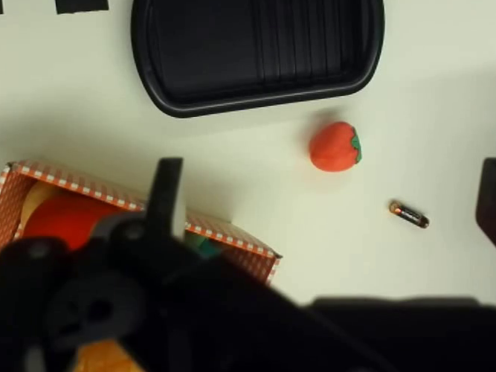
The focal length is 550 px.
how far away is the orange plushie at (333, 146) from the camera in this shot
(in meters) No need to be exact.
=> 0.56 m
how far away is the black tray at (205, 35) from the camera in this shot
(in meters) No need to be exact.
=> 0.55 m
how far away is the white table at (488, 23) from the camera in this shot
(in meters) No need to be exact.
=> 0.60 m
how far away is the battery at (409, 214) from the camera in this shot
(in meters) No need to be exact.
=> 0.64 m
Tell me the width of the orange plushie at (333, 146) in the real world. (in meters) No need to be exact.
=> 0.06 m
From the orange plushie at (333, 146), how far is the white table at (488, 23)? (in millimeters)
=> 228 mm
